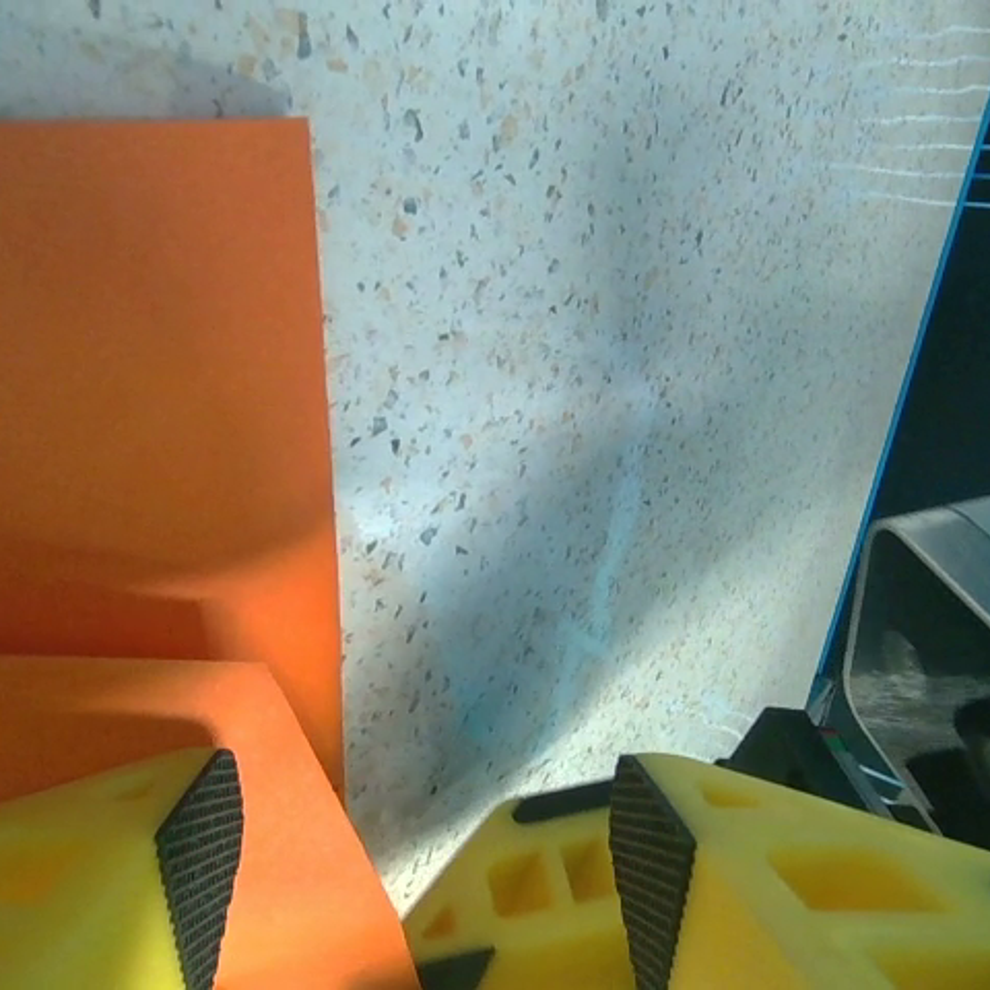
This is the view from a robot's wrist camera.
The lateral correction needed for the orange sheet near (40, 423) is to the left.
